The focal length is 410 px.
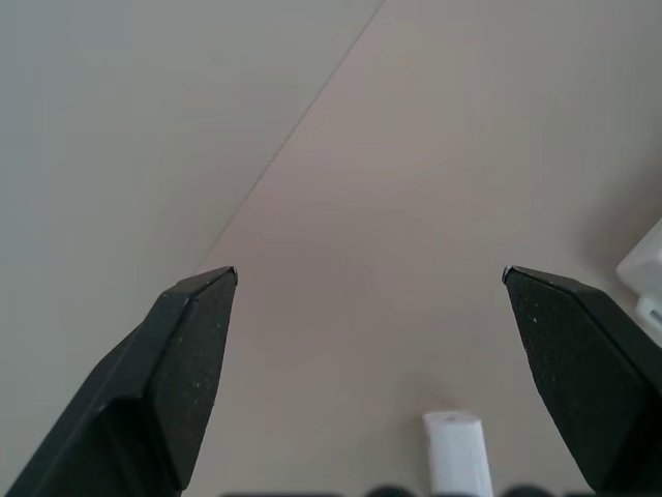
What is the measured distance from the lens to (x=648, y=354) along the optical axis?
61 mm

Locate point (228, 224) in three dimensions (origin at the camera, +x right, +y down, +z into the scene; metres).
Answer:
(-0.065, -0.017, 0.253)

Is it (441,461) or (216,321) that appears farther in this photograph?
(441,461)

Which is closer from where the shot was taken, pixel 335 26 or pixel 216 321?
pixel 216 321

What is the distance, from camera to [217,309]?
0.087 m

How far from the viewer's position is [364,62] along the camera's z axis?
10.61 inches

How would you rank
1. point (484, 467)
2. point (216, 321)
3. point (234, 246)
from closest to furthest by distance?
point (216, 321) → point (484, 467) → point (234, 246)

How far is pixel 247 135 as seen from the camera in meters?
0.269

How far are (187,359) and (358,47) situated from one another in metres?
0.261

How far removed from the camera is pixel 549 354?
82 mm

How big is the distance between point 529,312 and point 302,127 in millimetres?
207

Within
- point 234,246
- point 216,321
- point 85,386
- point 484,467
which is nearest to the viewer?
point 85,386

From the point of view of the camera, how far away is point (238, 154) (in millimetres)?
266

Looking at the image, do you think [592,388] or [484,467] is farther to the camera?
[484,467]

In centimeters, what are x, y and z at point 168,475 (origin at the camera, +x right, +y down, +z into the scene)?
(-2.6, 3.6, 6.4)

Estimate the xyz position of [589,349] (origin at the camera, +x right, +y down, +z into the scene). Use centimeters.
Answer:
(4.5, 1.7, 6.9)

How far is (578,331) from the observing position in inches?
2.83

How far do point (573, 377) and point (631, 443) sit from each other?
1.4cm

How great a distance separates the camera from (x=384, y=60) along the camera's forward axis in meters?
0.268

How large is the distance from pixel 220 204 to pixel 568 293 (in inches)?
8.63

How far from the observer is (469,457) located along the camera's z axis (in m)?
0.163
